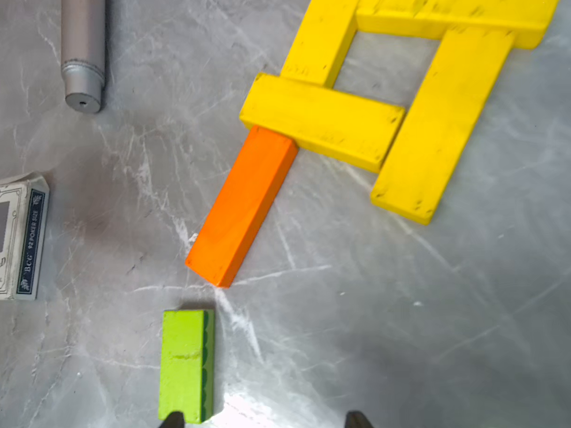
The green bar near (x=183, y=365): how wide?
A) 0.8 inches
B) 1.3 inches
B
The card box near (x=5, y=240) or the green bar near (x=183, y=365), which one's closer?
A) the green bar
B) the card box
A
